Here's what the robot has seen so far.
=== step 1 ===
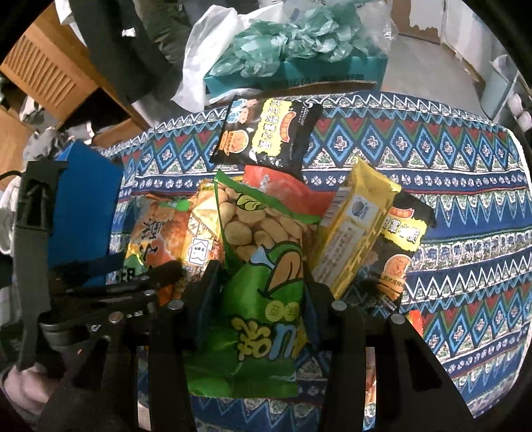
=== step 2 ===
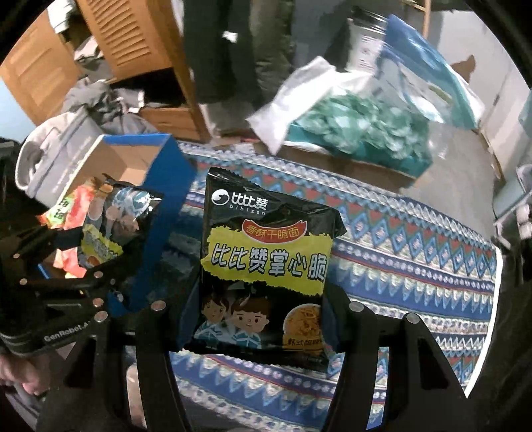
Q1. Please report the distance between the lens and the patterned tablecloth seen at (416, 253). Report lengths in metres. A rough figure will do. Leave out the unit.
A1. 0.26

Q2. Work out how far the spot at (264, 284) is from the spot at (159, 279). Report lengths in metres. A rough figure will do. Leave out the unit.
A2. 0.27

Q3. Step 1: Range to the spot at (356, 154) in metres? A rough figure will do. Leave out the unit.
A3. 0.19

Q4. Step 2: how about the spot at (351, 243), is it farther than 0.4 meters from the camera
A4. no

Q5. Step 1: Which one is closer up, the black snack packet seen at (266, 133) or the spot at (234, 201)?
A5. spot at (234, 201)

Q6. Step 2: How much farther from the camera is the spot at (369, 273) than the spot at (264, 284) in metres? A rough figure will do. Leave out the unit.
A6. 0.17

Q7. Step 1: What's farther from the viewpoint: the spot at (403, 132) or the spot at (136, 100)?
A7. spot at (136, 100)

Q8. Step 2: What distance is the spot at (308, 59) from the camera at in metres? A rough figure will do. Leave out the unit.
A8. 0.34

